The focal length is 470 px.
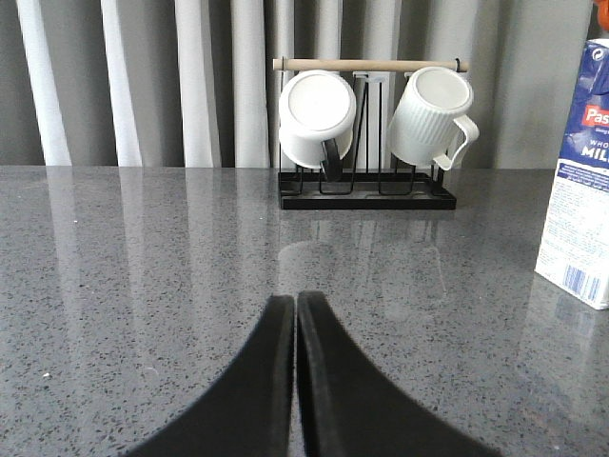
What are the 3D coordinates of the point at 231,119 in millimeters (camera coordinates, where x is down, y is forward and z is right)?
(-144, 764, -119)

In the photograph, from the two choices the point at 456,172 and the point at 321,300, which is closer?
the point at 321,300

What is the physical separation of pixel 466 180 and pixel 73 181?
1.897 feet

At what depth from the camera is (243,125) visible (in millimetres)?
746

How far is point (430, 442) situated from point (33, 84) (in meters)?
0.801

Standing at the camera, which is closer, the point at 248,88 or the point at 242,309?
the point at 242,309

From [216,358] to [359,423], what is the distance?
258mm

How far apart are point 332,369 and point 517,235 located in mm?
492

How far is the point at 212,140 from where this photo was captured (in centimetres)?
74.9

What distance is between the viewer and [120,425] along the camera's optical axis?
0.826ft

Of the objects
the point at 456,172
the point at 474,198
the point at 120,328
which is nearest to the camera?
the point at 120,328

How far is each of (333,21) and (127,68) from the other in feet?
1.025

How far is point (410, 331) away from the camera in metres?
0.338

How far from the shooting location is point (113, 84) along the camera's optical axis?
0.708 metres

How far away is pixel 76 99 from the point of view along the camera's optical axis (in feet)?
2.380

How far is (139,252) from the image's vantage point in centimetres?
45.3

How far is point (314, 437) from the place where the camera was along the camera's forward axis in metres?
0.071

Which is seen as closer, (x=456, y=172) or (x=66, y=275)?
(x=66, y=275)

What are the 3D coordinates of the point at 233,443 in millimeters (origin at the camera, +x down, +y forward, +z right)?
(31, 61, -9)

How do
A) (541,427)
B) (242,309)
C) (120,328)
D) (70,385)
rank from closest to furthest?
(541,427) < (70,385) < (120,328) < (242,309)

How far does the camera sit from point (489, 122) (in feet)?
2.656

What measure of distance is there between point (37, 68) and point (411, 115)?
54.8 centimetres

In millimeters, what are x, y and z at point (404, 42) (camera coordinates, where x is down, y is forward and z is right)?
(-263, 749, 160)
